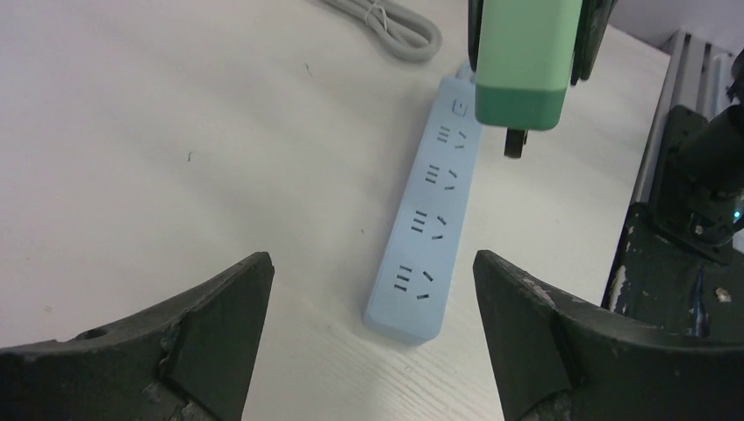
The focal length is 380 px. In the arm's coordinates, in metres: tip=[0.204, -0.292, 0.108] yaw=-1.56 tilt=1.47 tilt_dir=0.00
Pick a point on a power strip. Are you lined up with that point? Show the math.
Power strip: at (404, 315)
Where the gripper would land if lowered straight down: (348, 331)
Gap right in the picture ≈ 0.028 m
Gap up in the picture ≈ 0.003 m
Picture right, in the arm's axes = (cos(yaw), sin(yaw)) = (cos(-1.56), sin(-1.56)) = (0.011, -1.000)
Picture up, in the arm's axes = (-sin(yaw), cos(yaw)) = (1.000, 0.011)
Move = gap right × picture right + gap up × picture up = 0.028 × (0.011, -1.000) + 0.003 × (1.000, 0.011) = (0.003, -0.028) m
Goal = tip + move = (0.204, -0.292) + (0.003, -0.028) = (0.207, -0.320) m
Distance to move = √(0.003² + (-0.028)²) = 0.028 m
Lined up (within 0.02 m)? 0.028 ≥ 0.02, so no
